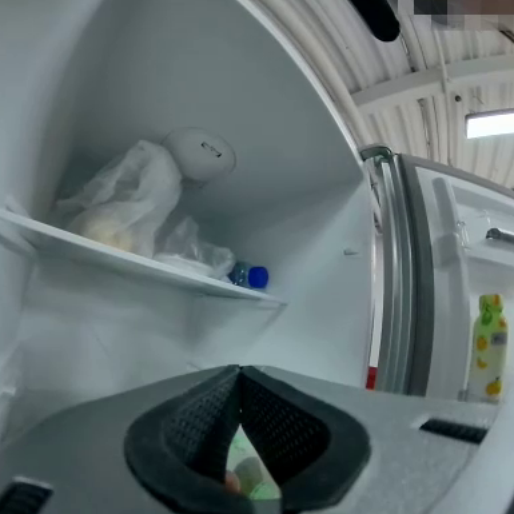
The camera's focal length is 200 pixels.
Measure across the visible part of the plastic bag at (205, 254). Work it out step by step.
Real span ~ 12.2 cm
Edges: (167, 235), (231, 267)
Span in pixels = sqrt((231 - 167)**2 + (267 - 235)**2) = 72 px
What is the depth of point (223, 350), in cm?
43.7
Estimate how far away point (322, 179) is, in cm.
32.2
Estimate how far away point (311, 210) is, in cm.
36.0
